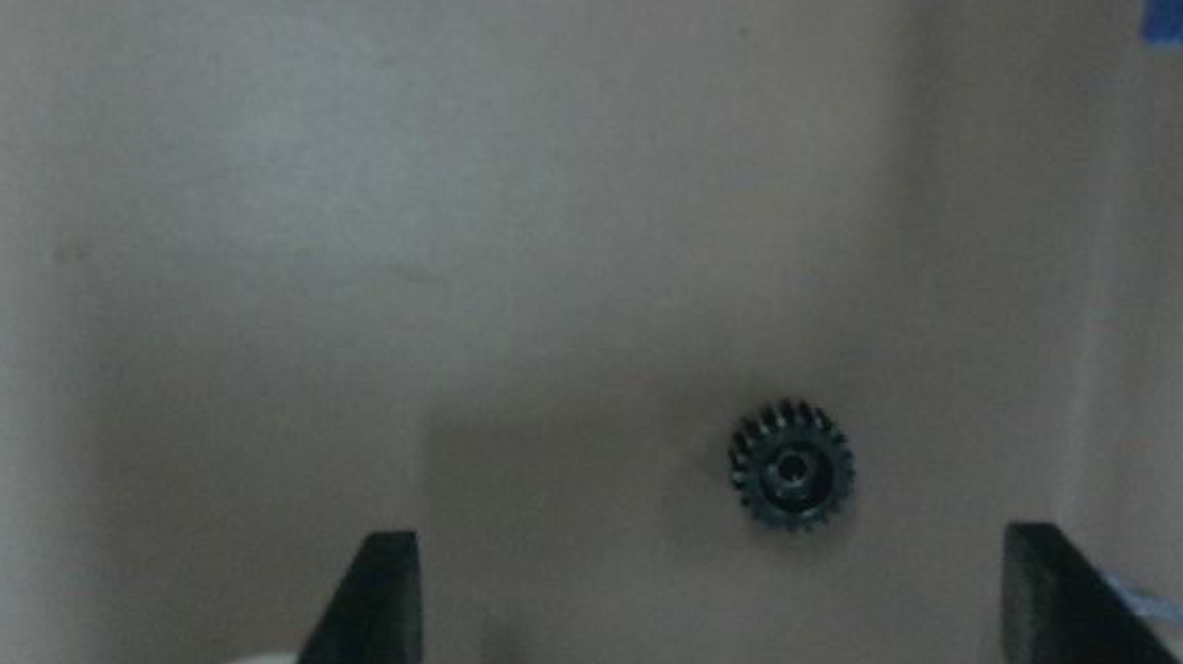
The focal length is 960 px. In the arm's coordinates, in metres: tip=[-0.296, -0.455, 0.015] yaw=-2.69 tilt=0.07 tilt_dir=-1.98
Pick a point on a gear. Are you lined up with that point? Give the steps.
Gear: at (793, 462)
Going straight down, the gripper lands at: (692, 503)
Offset right in the image ≈ 0.018 m
Offset up in the image ≈ 0.009 m
Image right, in the arm's axes = (cos(yaw), sin(yaw)) = (cos(-2.69), sin(-2.69)) = (-0.900, -0.436)
Image up, in the arm's axes = (-sin(yaw), cos(yaw)) = (0.436, -0.900)
Move = offset right * image right + offset up * image up = 0.018 * (-0.900, -0.436) + 0.009 * (0.436, -0.900) = (-0.012, -0.016) m
New position = tip + move = (-0.296, -0.455) + (-0.012, -0.016) = (-0.308, -0.471) m
Length of the move = sqrt((-0.012)^2 + (-0.016)^2) = 0.02000 m
Lined up (within 0.02 m)? 0.02000 >= 0.02, so no
